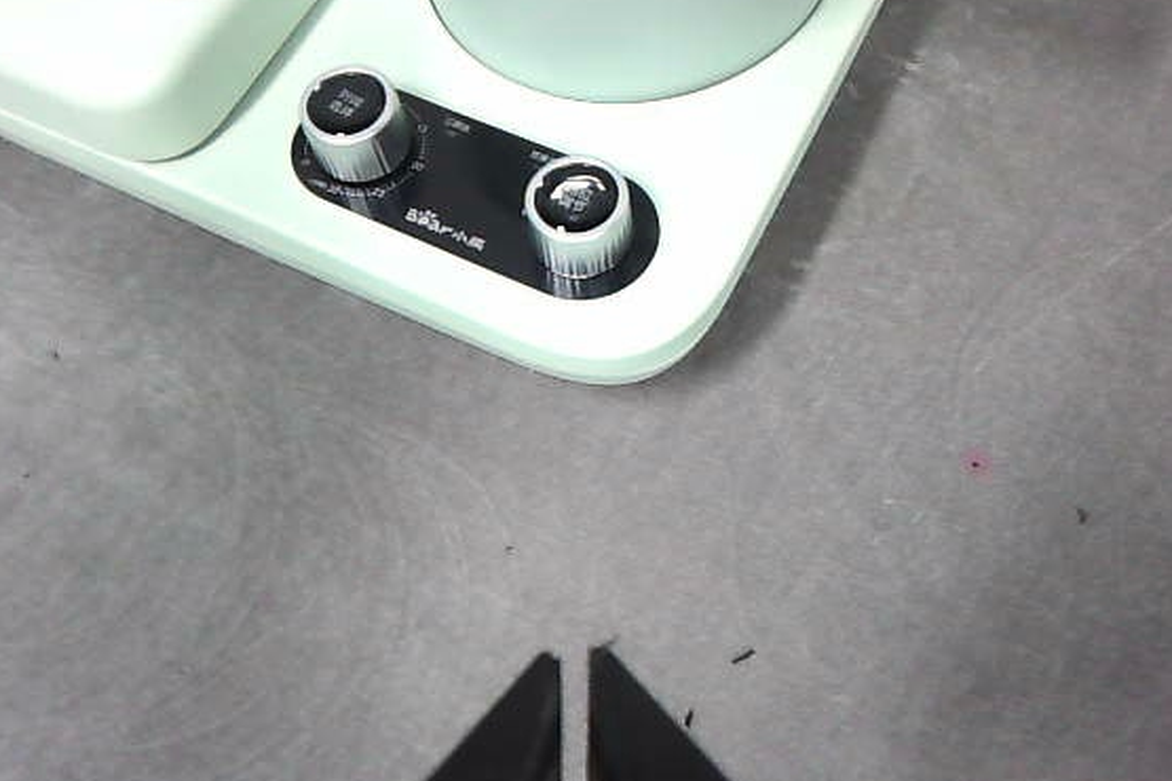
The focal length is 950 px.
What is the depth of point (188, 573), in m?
0.34
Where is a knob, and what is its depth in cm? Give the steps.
Location: (353, 119)
Endpoints: (326, 72), (385, 177)
Size in pixels = √((385 - 326)² + (177 - 72)²) = 120 px
Real size ≈ 3.8 cm
Distance = focal length × real size / size in pixels = 950 × 3.8 / 120 = 30.1 cm
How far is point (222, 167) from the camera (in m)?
0.33
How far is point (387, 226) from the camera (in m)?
0.32
